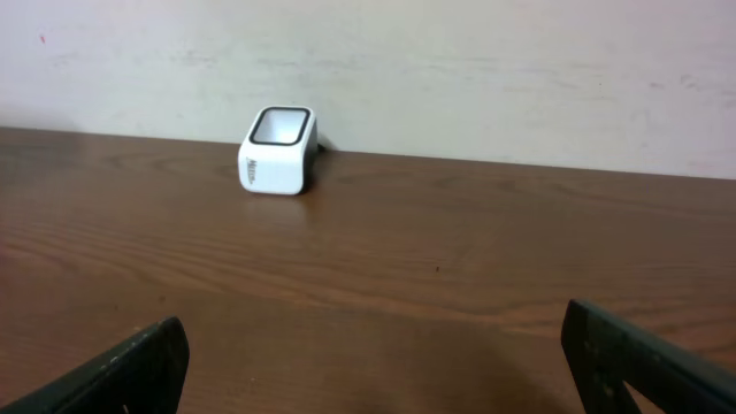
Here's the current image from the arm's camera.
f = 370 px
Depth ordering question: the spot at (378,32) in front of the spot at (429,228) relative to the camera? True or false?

False

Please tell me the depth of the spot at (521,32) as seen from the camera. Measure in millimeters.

About 491 mm

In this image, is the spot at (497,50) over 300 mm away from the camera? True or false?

True

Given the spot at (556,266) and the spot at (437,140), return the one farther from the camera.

The spot at (437,140)

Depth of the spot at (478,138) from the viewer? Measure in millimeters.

About 574 mm

